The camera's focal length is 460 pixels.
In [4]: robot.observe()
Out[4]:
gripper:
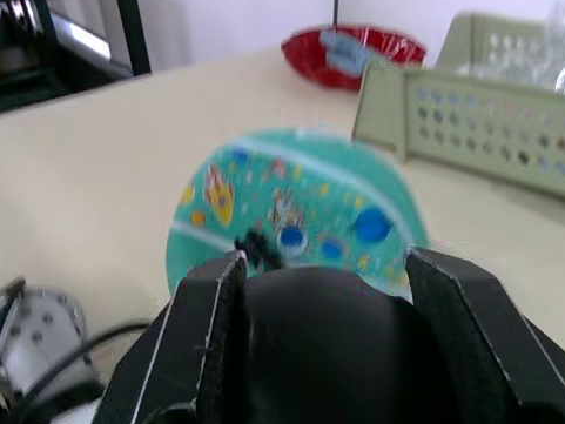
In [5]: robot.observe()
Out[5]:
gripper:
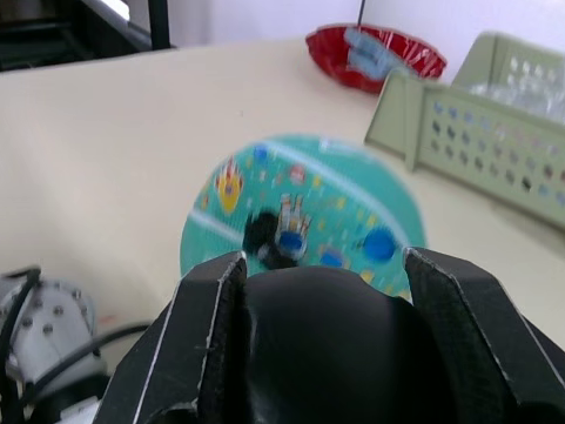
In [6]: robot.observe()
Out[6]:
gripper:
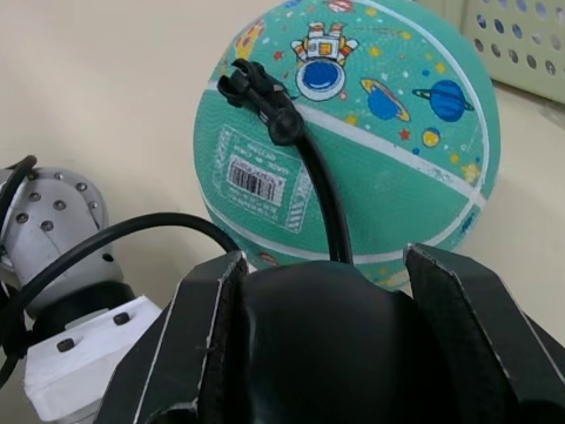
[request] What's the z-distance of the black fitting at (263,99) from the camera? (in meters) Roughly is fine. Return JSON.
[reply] {"estimate_m": 0.19}
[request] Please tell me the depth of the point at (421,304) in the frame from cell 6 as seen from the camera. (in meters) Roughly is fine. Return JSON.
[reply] {"estimate_m": 0.09}
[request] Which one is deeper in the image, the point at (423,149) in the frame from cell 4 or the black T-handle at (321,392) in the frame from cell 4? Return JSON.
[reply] {"estimate": "point at (423,149) in the frame from cell 4"}
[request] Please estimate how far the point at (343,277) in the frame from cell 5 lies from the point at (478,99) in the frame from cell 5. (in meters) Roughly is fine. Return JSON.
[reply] {"estimate_m": 0.48}
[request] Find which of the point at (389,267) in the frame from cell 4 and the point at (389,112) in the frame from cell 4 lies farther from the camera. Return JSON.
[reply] {"estimate": "point at (389,112) in the frame from cell 4"}
